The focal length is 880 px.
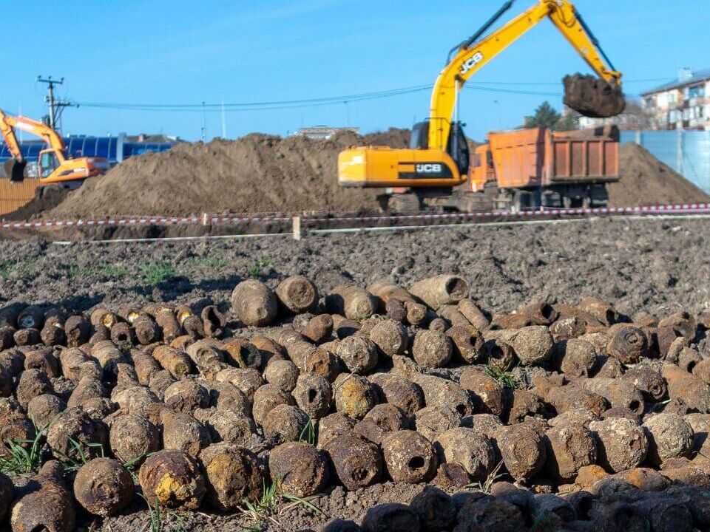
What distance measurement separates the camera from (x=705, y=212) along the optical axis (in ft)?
77.3

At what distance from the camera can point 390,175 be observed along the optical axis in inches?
762

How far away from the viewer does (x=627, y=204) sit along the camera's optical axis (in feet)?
94.3

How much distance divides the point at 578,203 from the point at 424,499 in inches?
793

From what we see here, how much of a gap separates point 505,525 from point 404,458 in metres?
0.78

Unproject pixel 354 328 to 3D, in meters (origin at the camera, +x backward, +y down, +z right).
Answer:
(-6.47, 0.46, 0.00)

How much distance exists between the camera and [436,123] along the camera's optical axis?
20.0m

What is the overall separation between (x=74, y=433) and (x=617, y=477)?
8.30 ft

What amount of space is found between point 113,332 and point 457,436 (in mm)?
3441

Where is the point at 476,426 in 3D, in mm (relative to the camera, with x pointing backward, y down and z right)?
(-4501, 825, 624)

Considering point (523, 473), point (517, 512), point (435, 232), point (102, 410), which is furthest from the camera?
point (435, 232)

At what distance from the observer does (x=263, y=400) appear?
15.8 feet

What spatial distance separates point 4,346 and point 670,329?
4.87 meters

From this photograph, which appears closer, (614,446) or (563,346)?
(614,446)

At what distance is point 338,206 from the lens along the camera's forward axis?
26366 mm

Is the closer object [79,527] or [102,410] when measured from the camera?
[79,527]

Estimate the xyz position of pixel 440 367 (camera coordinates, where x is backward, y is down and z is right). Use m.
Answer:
(-5.89, 0.68, 0.57)

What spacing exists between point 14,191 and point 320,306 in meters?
27.1

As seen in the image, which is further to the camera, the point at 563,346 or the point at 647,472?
the point at 563,346

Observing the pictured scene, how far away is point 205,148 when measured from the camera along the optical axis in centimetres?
2812

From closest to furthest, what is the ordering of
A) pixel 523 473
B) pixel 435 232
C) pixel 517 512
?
pixel 517 512, pixel 523 473, pixel 435 232

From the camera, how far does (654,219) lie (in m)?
18.4

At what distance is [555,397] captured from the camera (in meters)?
5.05
